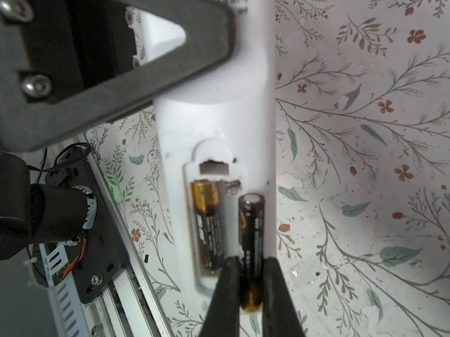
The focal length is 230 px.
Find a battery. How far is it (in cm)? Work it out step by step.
Pixel: (251, 202)
Endpoints: (251, 193), (251, 311)
Size in pixels = 311 - 193 = 118 px
Real size ≈ 4.3 cm
Depth = focal length * real size / size in pixels = 230 * 4.3 / 118 = 8.4 cm
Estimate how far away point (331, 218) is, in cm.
22.0
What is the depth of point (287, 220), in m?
0.233
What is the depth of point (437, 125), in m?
0.213
